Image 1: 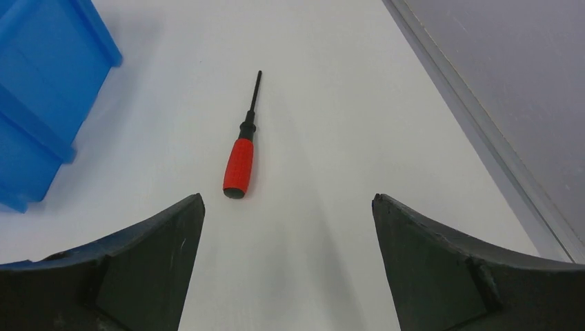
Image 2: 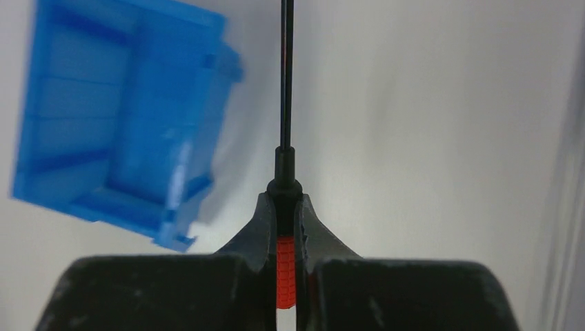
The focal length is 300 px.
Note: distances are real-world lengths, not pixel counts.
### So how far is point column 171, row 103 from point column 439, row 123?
31.3 cm

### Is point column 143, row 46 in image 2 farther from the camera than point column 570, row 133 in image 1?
yes

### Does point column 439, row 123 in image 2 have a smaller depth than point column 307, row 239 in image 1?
no

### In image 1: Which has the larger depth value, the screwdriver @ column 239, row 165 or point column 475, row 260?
the screwdriver @ column 239, row 165

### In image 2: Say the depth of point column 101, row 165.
36.6 cm

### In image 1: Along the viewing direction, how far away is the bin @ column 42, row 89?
25.2 cm

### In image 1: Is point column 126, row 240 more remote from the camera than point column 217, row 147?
no

